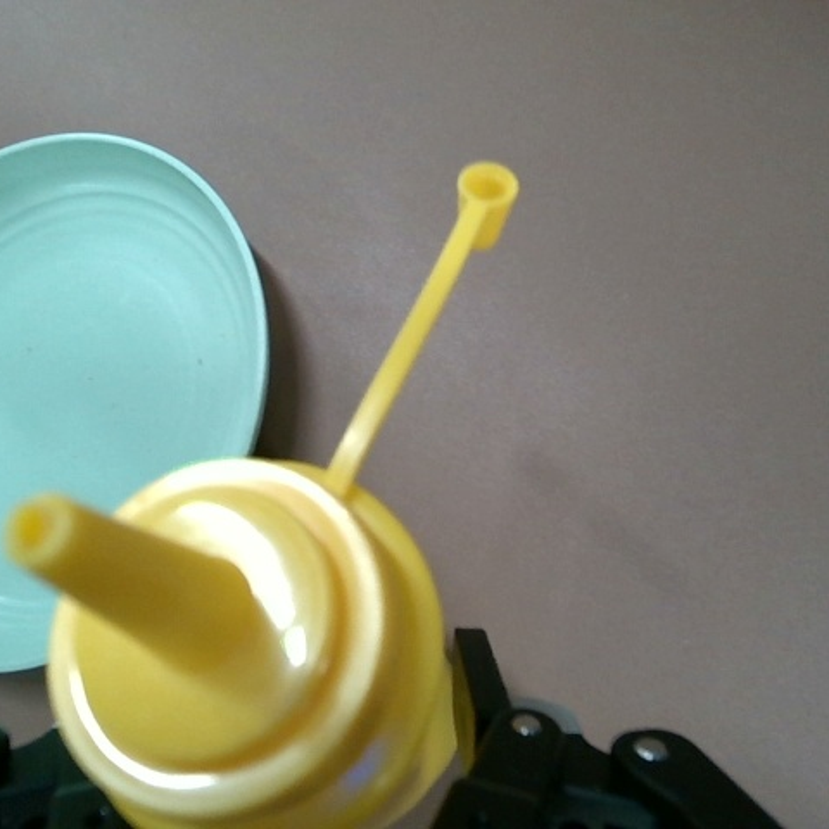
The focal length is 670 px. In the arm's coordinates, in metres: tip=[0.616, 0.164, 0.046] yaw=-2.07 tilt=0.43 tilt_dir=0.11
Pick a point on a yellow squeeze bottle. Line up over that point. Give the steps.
Yellow squeeze bottle: at (249, 677)
Where the gripper would land: (386, 641)
Offset right in the picture ≈ 0.013 m, ignoring height (the point only appears left of the landing spot because of the viewpoint)
Offset up in the picture ≈ 0.007 m, ignoring height (the point only appears below the landing spot because of the viewpoint)
Picture right, in the arm's axes = (cos(yaw), sin(yaw)) = (cos(-2.07), sin(-2.07)) = (-0.479, -0.878)
Picture up, in the arm's axes = (-sin(yaw), cos(yaw)) = (0.878, -0.479)
Move = offset right · picture right + offset up · picture up = 0.013 · (-0.479, -0.878) + 0.007 · (0.878, -0.479) = (0.000, -0.015) m
New position = tip + move = (0.616, 0.164) + (0.000, -0.015) = (0.616, 0.149) m
Distance to move = √(0.000² + (-0.015)²) = 0.015 m
Lined up before the move (within 0.02 m)? 0.015 < 0.02, so yes
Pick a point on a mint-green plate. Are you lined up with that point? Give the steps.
Mint-green plate: at (54, 329)
Where the gripper would land: (386, 641)
Offset right in the picture ≈ -0.134 m
Offset up in the picture ≈ 0.118 m
Picture right, in the arm's axes = (cos(yaw), sin(yaw)) = (cos(-2.07), sin(-2.07)) = (-0.479, -0.878)
Picture up, in the arm's axes = (-sin(yaw), cos(yaw)) = (0.878, -0.479)
Move = offset right · picture right + offset up · picture up = -0.134 · (-0.479, -0.878) + 0.118 · (0.878, -0.479) = (0.168, 0.061) m
New position = tip + move = (0.616, 0.164) + (0.168, 0.061) = (0.784, 0.225) m
Distance to move = √(0.168² + 0.061²) = 0.179 m
Lined up (within 0.02 m)? 0.179 ≥ 0.02, so no
